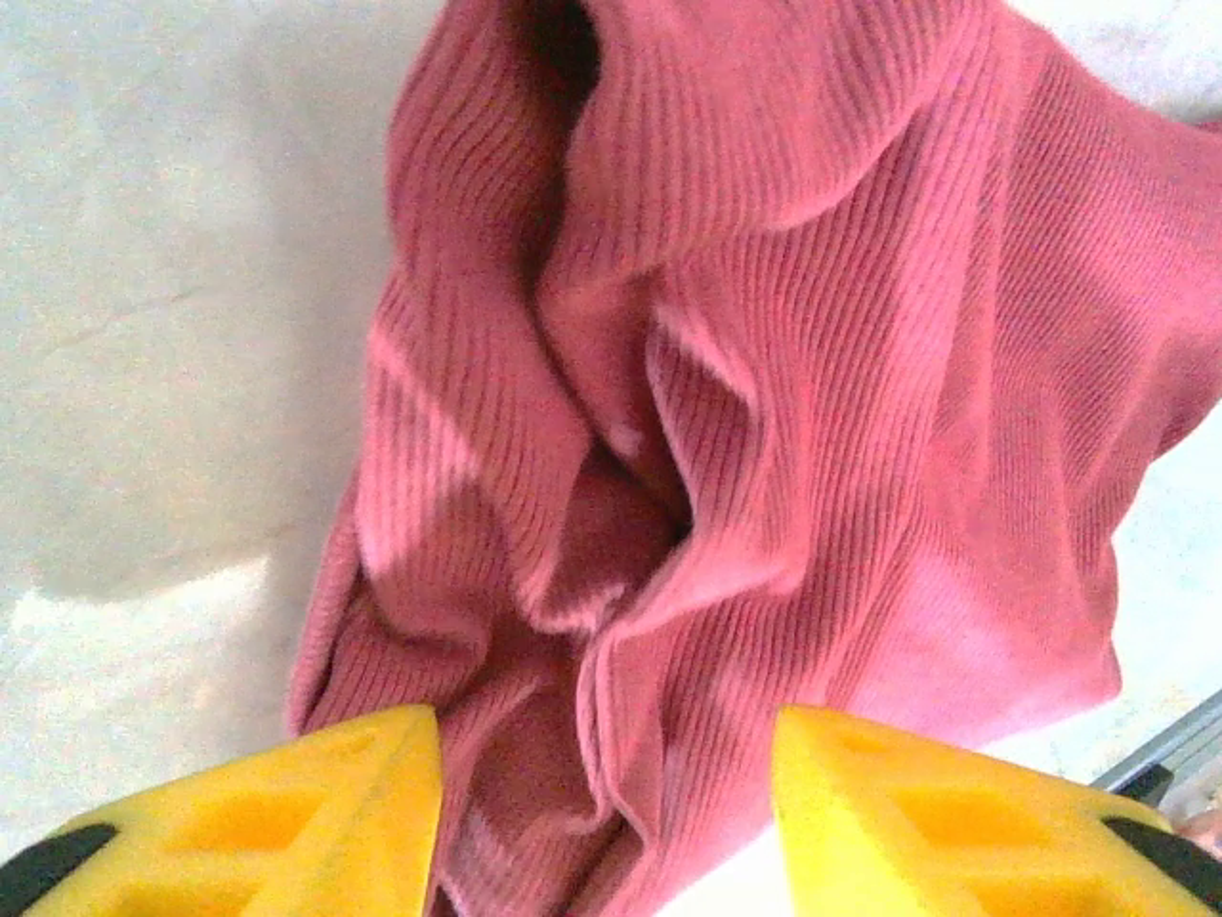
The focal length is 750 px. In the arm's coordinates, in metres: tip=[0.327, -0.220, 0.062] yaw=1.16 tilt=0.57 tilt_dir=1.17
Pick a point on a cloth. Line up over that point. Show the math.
Cloth: pixel (795, 335)
Where the gripper would land: (514, 637)
Offset right in the image ~ 0.038 m
Offset up in the image ~ 0.044 m
Image right, in the arm's axes = (cos(yaw), sin(yaw)) = (cos(1.16), sin(1.16)) = (0.399, 0.917)
Image up, in the arm's axes = (-sin(yaw), cos(yaw)) = (-0.917, 0.399)
Move = offset right * image right + offset up * image up = 0.038 * (0.399, 0.917) + 0.044 * (-0.917, 0.399) = (-0.025, 0.052) m
Goal = tip + move = (0.327, -0.220) + (-0.025, 0.052) = (0.302, -0.168) m
Length of the move = sqrt((-0.025)**2 + 0.052**2) = 0.058 m
Lined up before moving (within 0.02 m)? 0.058 >= 0.02, so no
